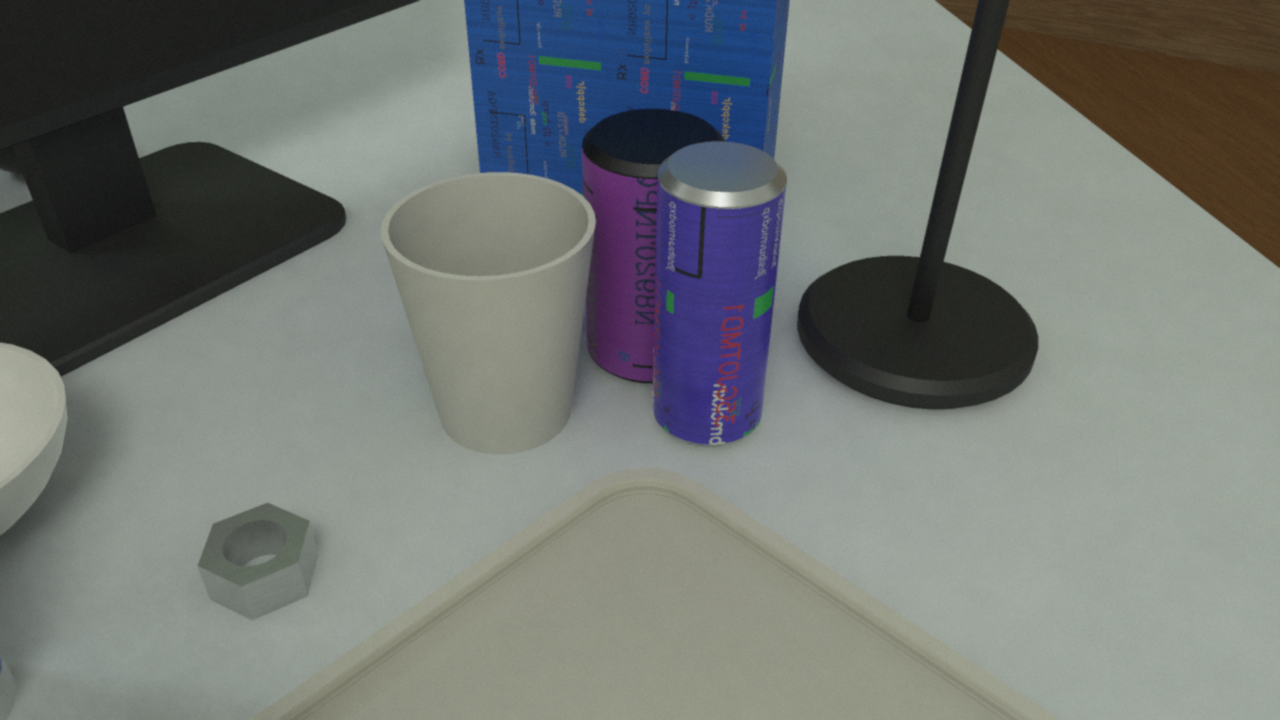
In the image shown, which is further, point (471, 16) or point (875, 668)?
point (471, 16)

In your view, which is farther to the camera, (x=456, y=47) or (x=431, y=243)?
(x=456, y=47)

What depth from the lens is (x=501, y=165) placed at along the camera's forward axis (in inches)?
23.01

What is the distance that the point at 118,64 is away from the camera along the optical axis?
0.571 metres

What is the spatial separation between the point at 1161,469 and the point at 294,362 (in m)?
0.425

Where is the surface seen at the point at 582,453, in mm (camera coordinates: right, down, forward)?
(-27, 43, 487)

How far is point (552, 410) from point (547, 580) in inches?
3.45

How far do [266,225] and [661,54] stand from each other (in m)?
0.267

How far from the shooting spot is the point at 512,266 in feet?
1.650

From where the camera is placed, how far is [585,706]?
37.7 centimetres

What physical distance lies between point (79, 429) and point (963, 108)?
430mm

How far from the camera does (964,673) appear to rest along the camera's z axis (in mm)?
378

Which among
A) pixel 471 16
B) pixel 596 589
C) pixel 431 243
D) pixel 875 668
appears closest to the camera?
pixel 875 668

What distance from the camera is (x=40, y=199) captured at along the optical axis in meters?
0.589

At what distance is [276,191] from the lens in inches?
26.06

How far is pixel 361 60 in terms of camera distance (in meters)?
0.859

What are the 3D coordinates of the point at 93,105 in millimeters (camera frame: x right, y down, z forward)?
(-297, -138, 569)

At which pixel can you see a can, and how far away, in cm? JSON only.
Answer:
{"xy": [715, 289], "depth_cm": 43.3}

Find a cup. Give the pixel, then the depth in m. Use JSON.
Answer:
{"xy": [496, 323], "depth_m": 0.428}
